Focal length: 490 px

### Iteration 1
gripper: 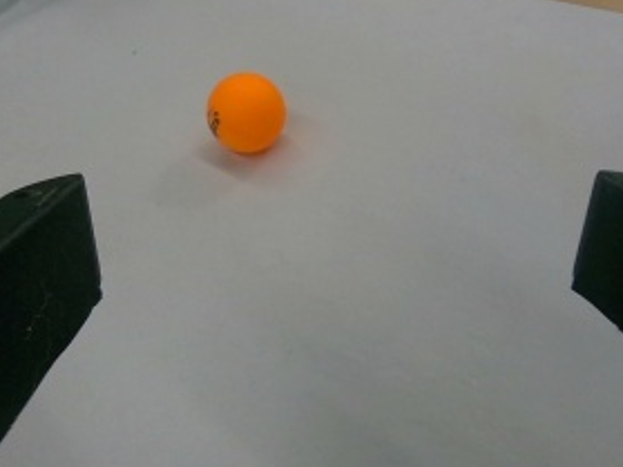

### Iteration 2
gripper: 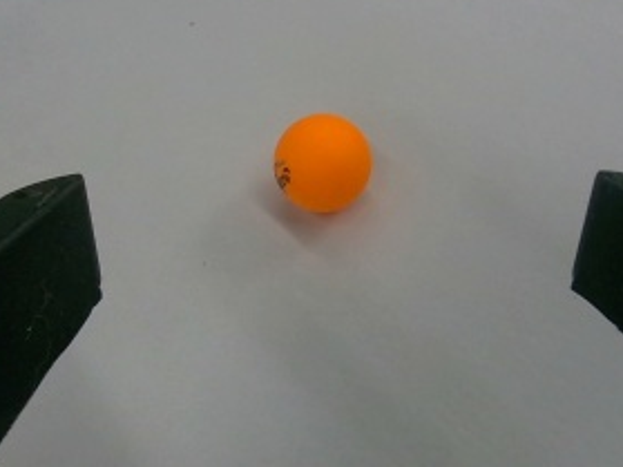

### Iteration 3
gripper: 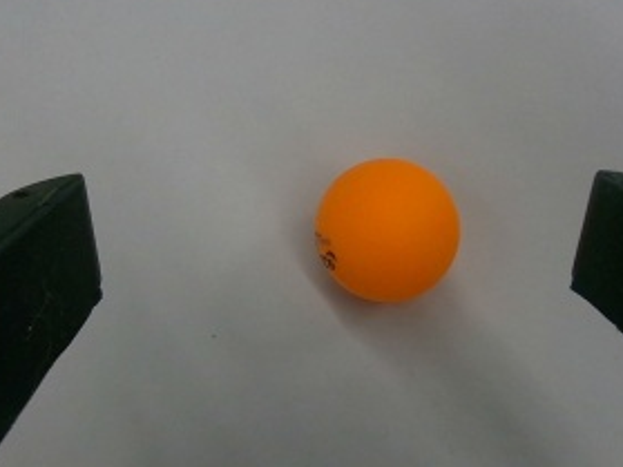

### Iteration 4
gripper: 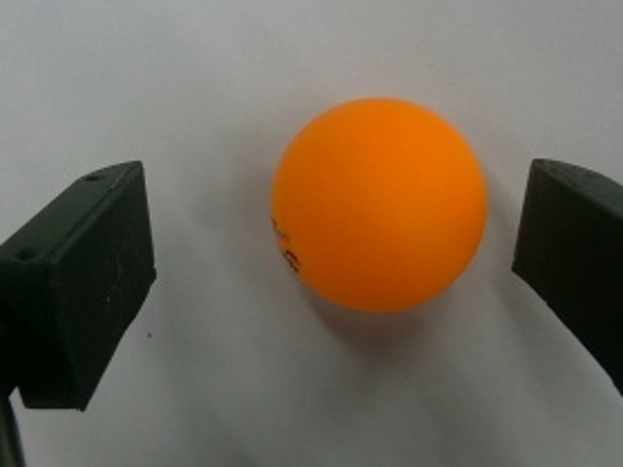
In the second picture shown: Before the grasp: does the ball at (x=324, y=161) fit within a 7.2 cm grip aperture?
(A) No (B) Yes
B
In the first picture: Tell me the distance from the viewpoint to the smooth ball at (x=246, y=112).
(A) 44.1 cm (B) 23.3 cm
B
